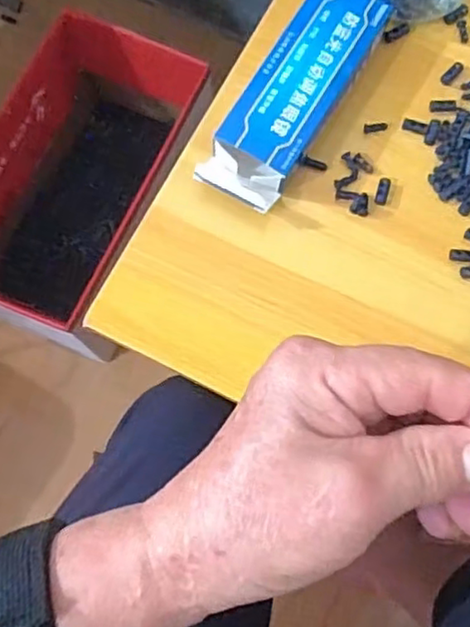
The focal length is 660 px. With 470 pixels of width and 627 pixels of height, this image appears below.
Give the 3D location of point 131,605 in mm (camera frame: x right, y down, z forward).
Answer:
(-32, 91, 207)

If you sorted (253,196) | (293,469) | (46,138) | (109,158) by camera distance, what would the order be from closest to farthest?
1. (293,469)
2. (253,196)
3. (46,138)
4. (109,158)

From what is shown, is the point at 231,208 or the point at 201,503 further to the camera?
the point at 231,208

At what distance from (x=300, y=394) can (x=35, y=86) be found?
0.76 meters

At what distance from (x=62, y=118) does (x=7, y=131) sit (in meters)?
0.09

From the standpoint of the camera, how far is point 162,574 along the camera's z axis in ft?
0.68

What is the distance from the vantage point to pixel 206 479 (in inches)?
8.30

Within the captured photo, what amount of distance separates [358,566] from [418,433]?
2.251ft

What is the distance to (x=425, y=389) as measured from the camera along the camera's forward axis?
20.8cm

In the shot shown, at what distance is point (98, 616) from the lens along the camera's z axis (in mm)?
207

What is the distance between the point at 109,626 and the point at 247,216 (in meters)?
0.29

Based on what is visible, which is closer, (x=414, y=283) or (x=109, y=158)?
(x=414, y=283)

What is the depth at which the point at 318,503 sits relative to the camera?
0.640 feet

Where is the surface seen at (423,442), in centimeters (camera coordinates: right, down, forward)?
(6.1, 4.2, 21.1)

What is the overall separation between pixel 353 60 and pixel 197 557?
0.35 meters

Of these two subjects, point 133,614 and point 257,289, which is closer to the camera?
point 133,614

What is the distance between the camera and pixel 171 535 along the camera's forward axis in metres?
0.21

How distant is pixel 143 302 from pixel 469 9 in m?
0.32

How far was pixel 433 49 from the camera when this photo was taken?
1.546 ft

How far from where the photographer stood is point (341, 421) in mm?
205

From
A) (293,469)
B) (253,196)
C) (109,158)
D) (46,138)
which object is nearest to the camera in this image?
(293,469)

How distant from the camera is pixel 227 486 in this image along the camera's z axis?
0.20 m

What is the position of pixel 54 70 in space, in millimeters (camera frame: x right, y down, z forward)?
(-235, -318, 863)
